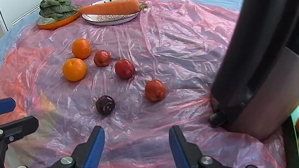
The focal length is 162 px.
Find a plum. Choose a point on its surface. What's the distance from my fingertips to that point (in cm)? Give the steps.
Where the fingertips would meet: at (137, 131), depth ≈ 12.9 cm
Plum: at (104, 105), depth ≈ 23.5 cm
Ahead = object depth - fingertip depth = 23.5 - 12.9 = 10.6 cm
Right of the fingertips ≈ -4.8 cm
Down from the fingertips ≈ -1.0 cm
Distance = sqrt(ahead^2 + right^2 + down^2) = sqrt(10.6^2 + (-4.8)^2 + (-1.0)^2) = 11.7 cm
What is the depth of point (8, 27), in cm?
76.9
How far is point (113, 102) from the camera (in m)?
0.242
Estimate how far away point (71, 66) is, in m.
0.274
